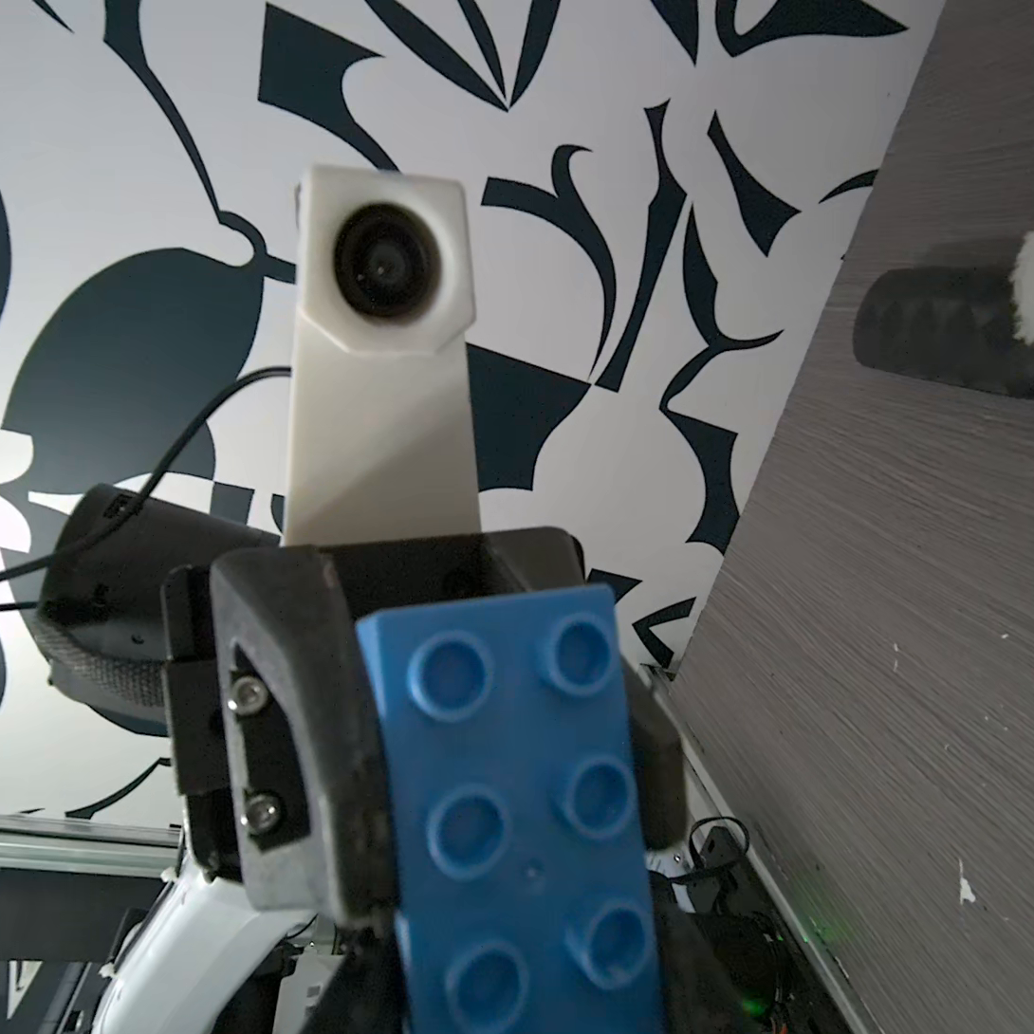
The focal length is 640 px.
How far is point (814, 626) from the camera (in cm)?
48.2
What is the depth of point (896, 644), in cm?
40.8
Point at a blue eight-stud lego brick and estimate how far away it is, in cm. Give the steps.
Position in the image: (528, 946)
Edges: (400, 886), (643, 858)
Size in the image = sqrt((643 - 400)^2 + (886 - 858)^2) = 245 px
Physical size: about 2.9 cm
Distance = focal length * physical size / size in the image = 640 * 2.9 / 245 = 7.6 cm
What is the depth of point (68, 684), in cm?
21.3
